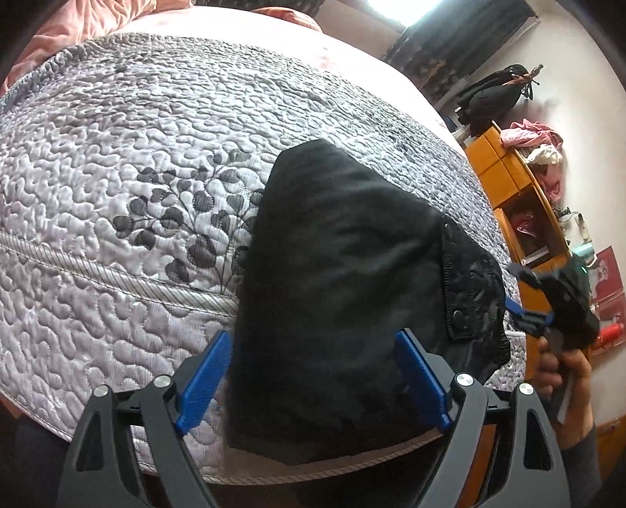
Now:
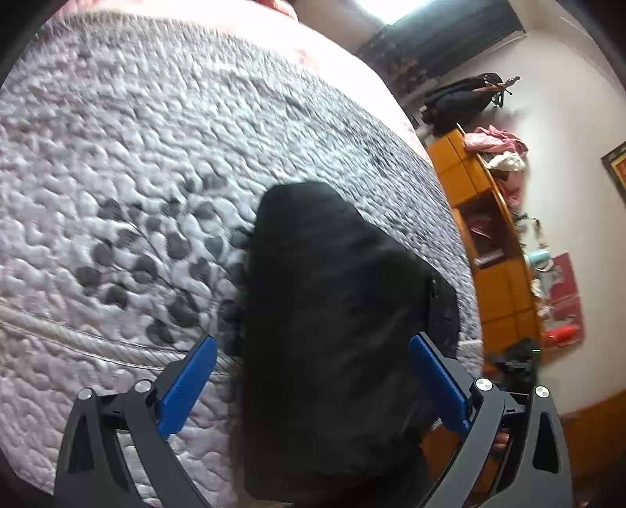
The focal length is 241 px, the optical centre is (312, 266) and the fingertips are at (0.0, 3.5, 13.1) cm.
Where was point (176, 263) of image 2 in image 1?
[200, 214]
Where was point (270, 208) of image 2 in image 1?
[279, 166]
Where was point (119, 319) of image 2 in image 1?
[143, 258]
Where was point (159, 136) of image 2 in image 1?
[192, 124]
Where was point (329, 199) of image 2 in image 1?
[336, 155]
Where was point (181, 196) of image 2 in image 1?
[209, 165]
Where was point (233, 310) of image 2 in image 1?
[247, 256]
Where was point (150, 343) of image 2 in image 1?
[167, 279]
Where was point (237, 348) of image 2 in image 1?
[248, 292]
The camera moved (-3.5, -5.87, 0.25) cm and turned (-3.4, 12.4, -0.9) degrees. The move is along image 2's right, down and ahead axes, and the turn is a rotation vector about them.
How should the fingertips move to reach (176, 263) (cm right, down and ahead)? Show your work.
Match in image 1: (200, 214)
Lens distortion: too large to triangulate
Depth ≈ 16.9 cm
Right of the camera ≈ -10.8 cm
Down from the camera ≈ -0.2 cm
From the fingertips = (right, down, depth) - fingertips = (-10.8, -0.2, 16.9) - (0.0, 3.5, 13.1) = (-10.8, -3.7, 3.8) cm
Between the fingers? no
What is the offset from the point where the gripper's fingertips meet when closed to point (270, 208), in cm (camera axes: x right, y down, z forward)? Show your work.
Match in image 1: (279, 166)
Lens distortion: too large to triangulate
Depth ≈ 18.8 cm
Right of the camera ≈ -3.3 cm
Down from the camera ≈ -4.7 cm
From the fingertips = (right, down, depth) - fingertips = (-3.3, -4.7, 18.8) - (0.0, 3.5, 13.1) = (-3.3, -8.2, 5.7) cm
Between the fingers? no
